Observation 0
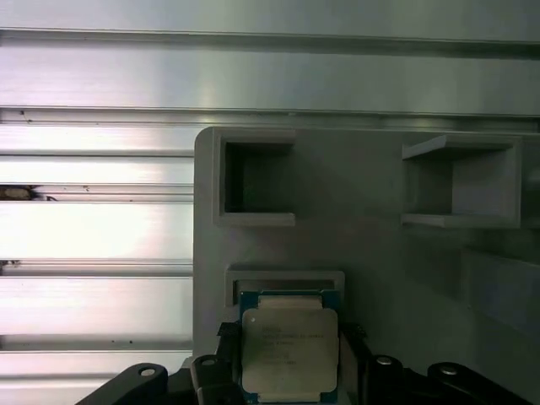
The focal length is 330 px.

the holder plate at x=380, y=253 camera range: 0.17 m
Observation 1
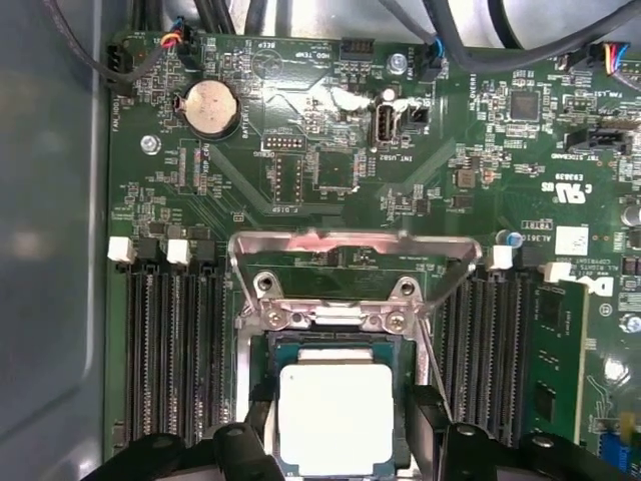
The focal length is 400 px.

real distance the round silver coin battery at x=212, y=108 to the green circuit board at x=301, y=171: 0.04 m
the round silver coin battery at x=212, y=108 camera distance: 0.15 m
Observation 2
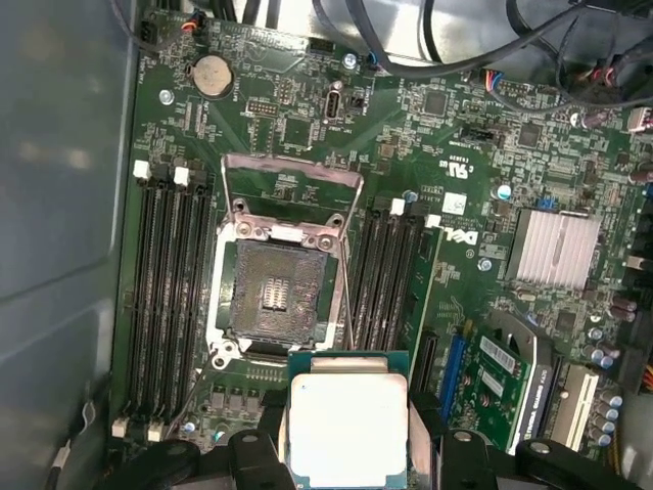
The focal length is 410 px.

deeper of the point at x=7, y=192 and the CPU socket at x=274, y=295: the CPU socket at x=274, y=295
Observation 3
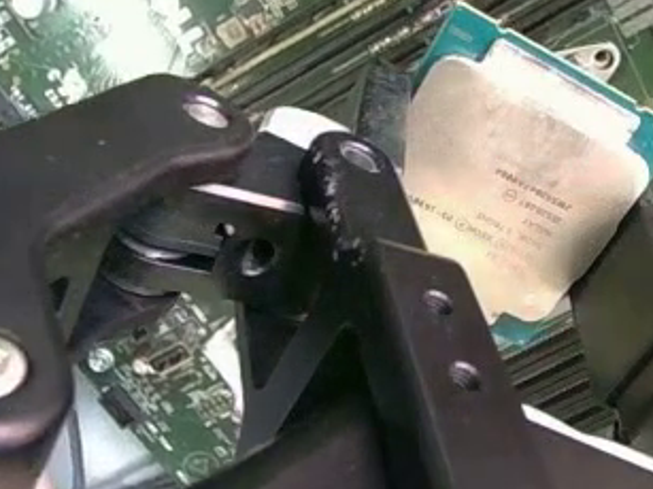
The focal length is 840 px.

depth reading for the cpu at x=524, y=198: 0.14 m
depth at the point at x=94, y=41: 0.24 m
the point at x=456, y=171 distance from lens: 0.14 m
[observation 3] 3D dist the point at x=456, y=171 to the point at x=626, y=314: 0.04 m
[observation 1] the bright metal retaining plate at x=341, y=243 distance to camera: 0.16 m
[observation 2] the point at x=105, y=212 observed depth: 0.21 m
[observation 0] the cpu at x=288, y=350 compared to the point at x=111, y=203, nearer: the cpu at x=288, y=350
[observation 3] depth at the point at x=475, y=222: 0.14 m
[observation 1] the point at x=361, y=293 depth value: 0.16 m
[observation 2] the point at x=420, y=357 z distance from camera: 0.25 m
